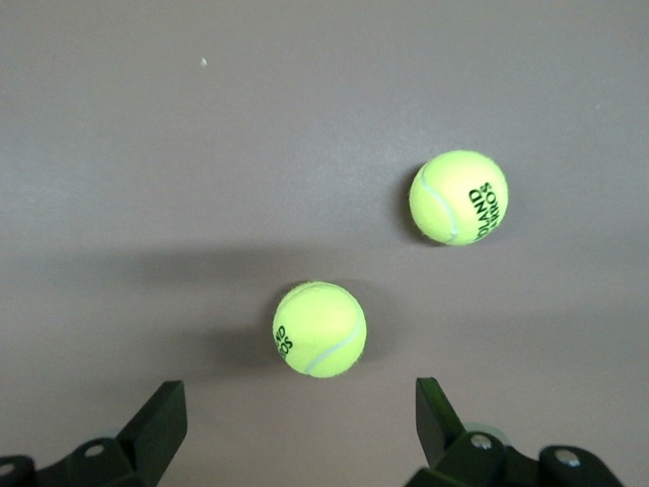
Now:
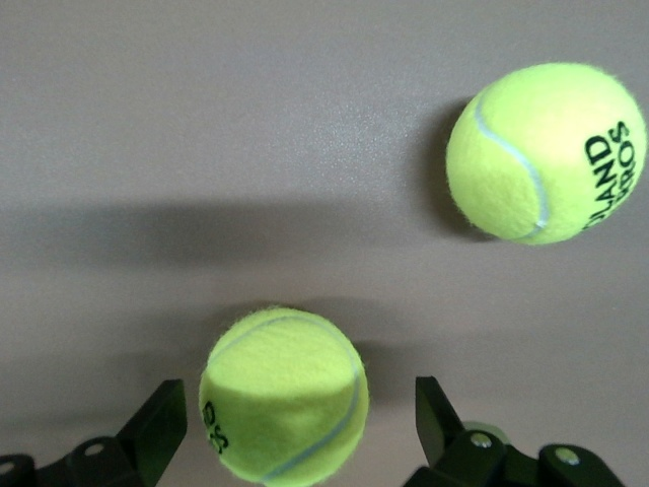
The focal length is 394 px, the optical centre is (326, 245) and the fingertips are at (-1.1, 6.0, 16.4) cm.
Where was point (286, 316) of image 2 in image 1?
[320, 283]
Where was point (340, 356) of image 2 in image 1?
[349, 303]
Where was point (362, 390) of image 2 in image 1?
[361, 322]
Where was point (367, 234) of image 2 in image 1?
[367, 242]
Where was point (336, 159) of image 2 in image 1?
[348, 198]
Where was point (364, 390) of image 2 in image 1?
[362, 323]
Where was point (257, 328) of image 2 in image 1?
[305, 289]
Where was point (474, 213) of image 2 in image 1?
[423, 227]
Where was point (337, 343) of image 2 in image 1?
[348, 298]
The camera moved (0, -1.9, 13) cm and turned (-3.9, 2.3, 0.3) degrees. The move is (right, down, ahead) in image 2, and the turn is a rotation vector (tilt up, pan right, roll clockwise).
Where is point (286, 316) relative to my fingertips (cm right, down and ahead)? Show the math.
In image 1: (320, 283)
Lens distortion: small
Corrected for the turn = (320, 283) rotated by (3.9, -2.3, -0.3) degrees = (304, 256)
Disparity in y = 256 - 316 = -60 px
Pixels from centre = 256 - 245 = 11 px
Depth = (focal length × move down - pixels from centre × move ahead) / disparity = (394 × (-1.9) - 11 × 13) / (-60) = (-748.6 - 143) / (-60) = -891.6 / (-60) = 14.9 cm
Right of the camera = (x - centre x) × depth / focal length = (286 - 326) × 14.9 / 394 = -1.5 cm
Down from the camera = (y - centre y) × depth / focal length = (316 - 245) × 14.9 / 394 = 2.7 cm
From the fingertips = (right, down, depth) - fingertips = (-1.5, 2.7, 14.9) - (-1.1, 6.0, 16.4) = (-0.4, -3.3, -1.5) cm
Would closing now pinch that exact spot? no
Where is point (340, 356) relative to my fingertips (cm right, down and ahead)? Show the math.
In image 1: (349, 303)
Lens distortion: small
Corrected for the turn = (349, 303) rotated by (3.9, -2.3, -0.3) degrees = (333, 276)
Disparity in y = 276 - 356 = -80 px
Pixels from centre = 276 - 245 = 31 px
Depth = (focal length × move down - pixels from centre × move ahead) / disparity = (394 × (-1.9) - 31 × 13) / (-80) = (-748.6 - 403) / (-80) = -1151.6 / (-80) = 14.4 cm
Right of the camera = (x - centre x) × depth / focal length = (340 - 326) × 14.4 / 394 = 0.5 cm
Down from the camera = (y - centre y) × depth / focal length = (356 - 245) × 14.4 / 394 = 4.1 cm
From the fingertips = (right, down, depth) - fingertips = (0.5, 4.1, 14.4) - (-1.1, 6.0, 16.4) = (1.6, -1.9, -2.0) cm
Would closing now pinch that exact spot? no
